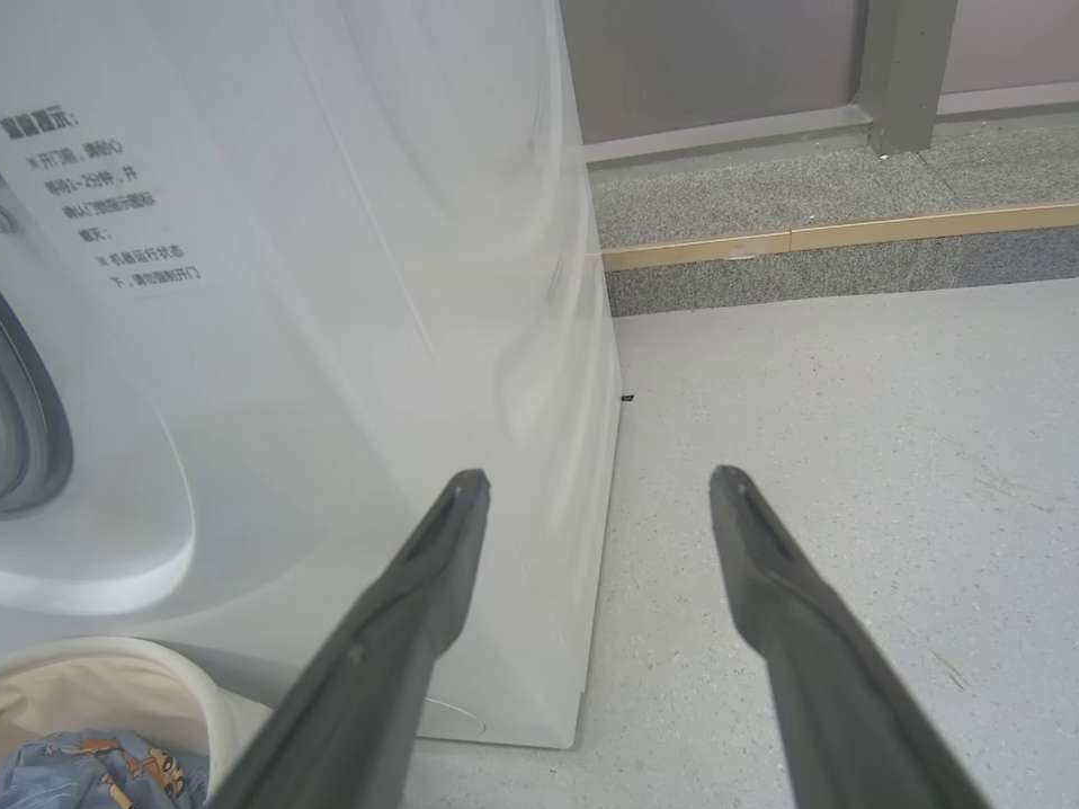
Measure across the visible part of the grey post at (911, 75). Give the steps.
Physical size ≈ 12.6 cm
Edges: (861, 71), (942, 79)
Size in the image = √((942 - 861)² + (79 - 71)²) = 81 px
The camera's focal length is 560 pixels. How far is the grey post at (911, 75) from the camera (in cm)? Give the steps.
Distance from the camera = focal length × physical size / size in the image = 560 × 12.6 / 81 = 87.1 cm
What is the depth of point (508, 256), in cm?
32.4
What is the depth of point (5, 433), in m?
0.244
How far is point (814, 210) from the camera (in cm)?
82.8
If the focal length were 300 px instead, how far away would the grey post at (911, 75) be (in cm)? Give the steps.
Distance from the camera = focal length × physical size / size in the image = 300 × 12.6 / 81 = 46.7 cm
